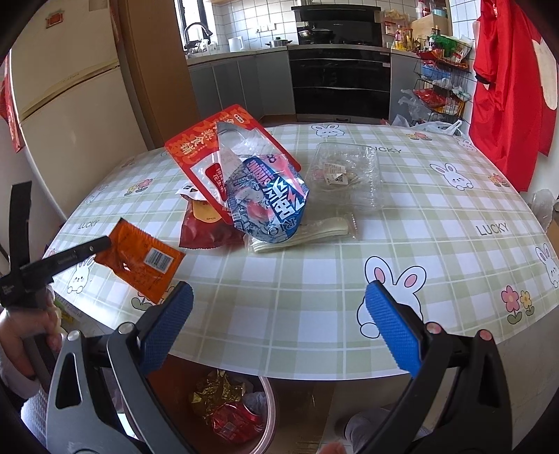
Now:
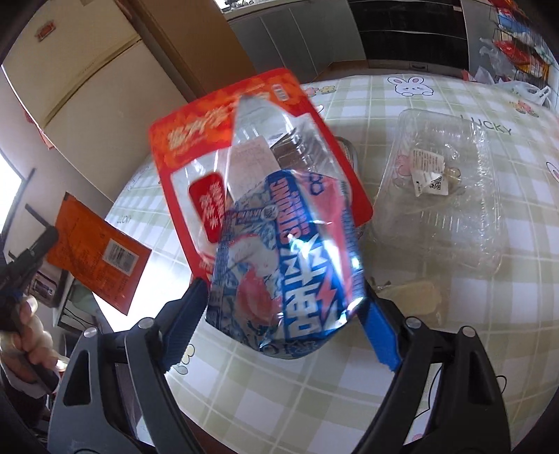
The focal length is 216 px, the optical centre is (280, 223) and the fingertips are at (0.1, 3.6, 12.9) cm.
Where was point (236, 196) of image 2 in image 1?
[227, 175]
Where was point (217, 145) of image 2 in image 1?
[213, 149]
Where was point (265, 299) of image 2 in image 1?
[263, 210]
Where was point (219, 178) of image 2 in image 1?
[219, 166]
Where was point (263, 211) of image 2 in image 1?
[247, 177]
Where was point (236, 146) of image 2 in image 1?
[221, 151]
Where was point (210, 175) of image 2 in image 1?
[214, 164]
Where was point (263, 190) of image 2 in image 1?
[243, 168]
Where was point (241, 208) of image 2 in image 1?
[234, 178]
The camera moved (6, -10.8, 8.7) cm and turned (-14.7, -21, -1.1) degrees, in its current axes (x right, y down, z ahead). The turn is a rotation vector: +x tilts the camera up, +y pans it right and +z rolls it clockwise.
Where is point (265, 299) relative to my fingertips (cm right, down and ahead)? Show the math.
In image 1: (263, 210)
Lens distortion: small
Without the rotation = (263, 210) rotated by (14.7, 21, 1.1) degrees = (347, 150)
Disparity in y = 150 - 299 = -149 px
Pixels from centre = 150 - 223 = -73 px
Depth = (focal length · move down - pixels from centre · move ahead) / disparity = (216 · (-10.8) - (-73) · 8.7) / (-149) = (-2332.8 - (-635.1)) / (-149) = -1697.7 / (-149) = 11.4 cm
Right of the camera ≈ -0.8 cm
Down from the camera ≈ 4.2 cm
Offset = (right, down, depth) - fingertips = (-0.8, 4.2, 11.4) - (0.1, 3.6, 12.9) = (-0.9, 0.6, -1.5) cm
Between the fingers? yes
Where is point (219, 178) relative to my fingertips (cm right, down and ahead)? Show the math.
In image 1: (219, 166)
Lens distortion: small
Without the rotation = (219, 166) rotated by (14.7, 21, 1.1) degrees = (300, 103)
Disparity in x = 300 - 219 = 81 px
Pixels from centre = 300 - 280 = 20 px
Depth = (focal length · move right - pixels from centre · move ahead) / disparity = (216 · 6 - 20 · 8.7) / 81 = (1296 - 174) / 81 = 1122 / 81 = 13.9 cm
Right of the camera ≈ -4.1 cm
Down from the camera ≈ -3.1 cm
Offset = (right, down, depth) - fingertips = (-4.1, -3.1, 13.9) - (0.1, 3.6, 12.9) = (-4.2, -6.7, 1.0) cm
Between the fingers? no
